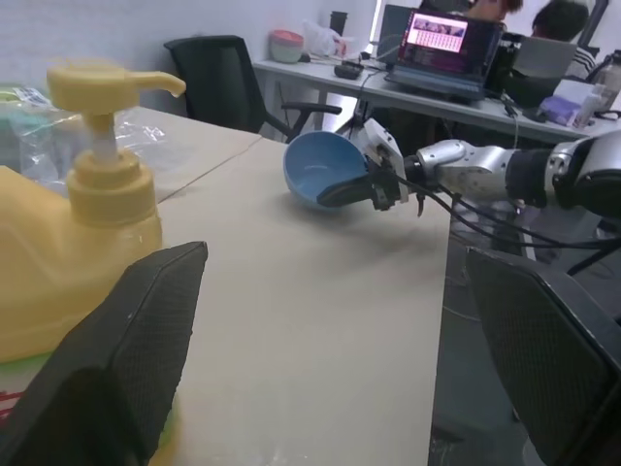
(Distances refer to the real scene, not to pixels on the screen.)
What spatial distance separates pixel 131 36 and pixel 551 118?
1.188 m

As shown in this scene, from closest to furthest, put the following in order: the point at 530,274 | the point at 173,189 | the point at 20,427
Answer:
the point at 20,427 < the point at 530,274 < the point at 173,189

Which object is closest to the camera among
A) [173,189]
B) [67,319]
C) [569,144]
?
[67,319]

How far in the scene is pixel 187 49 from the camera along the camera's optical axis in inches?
37.44

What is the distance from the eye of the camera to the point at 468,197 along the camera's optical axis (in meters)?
0.465

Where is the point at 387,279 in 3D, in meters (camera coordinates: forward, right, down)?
(0.423, 0.086, 0.050)

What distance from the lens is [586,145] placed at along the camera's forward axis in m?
0.376

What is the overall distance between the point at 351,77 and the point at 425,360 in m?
1.211

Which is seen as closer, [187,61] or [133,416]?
[133,416]

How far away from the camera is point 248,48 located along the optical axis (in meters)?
1.238

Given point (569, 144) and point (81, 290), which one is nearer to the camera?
point (81, 290)

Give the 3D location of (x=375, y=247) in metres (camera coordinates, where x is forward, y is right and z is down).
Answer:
(0.472, 0.080, 0.016)

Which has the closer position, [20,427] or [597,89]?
[20,427]

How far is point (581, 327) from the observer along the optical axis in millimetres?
62

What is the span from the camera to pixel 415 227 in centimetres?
52.1

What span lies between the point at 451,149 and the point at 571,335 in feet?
1.444

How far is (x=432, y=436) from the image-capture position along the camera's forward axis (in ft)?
0.923

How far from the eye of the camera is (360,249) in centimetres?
46.4

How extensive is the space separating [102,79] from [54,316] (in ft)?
0.274

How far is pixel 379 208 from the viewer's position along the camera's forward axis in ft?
1.558

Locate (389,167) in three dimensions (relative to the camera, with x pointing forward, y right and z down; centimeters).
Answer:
(45.6, 9.4, -8.0)

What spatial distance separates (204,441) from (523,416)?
0.234m

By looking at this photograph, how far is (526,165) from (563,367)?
16.01 inches
